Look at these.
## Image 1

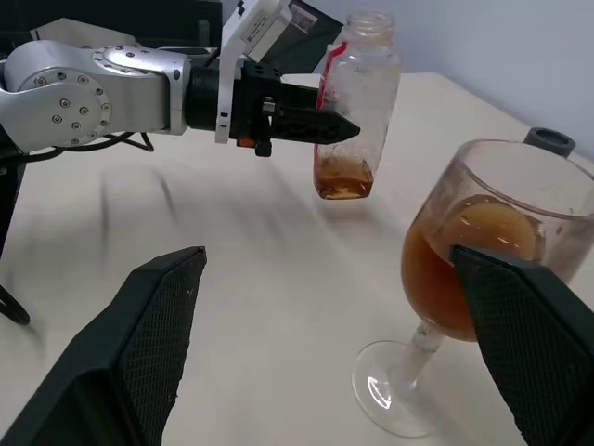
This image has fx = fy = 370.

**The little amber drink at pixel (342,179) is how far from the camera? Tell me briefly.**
Roughly 381 millimeters from the viewpoint.

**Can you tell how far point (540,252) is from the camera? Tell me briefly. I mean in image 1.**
148 millimeters or so.

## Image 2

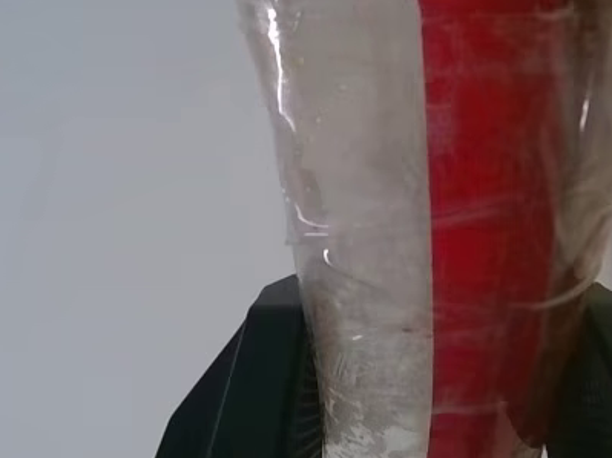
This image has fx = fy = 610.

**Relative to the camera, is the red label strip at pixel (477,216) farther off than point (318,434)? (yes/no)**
No.

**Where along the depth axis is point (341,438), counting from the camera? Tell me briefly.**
Maybe 81 millimeters.

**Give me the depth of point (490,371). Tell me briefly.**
Depth: 68 millimeters.

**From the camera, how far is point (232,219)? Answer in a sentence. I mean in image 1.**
I'd estimate 363 millimeters.

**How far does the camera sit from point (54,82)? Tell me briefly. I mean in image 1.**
240 millimeters or so.

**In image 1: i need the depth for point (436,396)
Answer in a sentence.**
That's 250 millimeters.

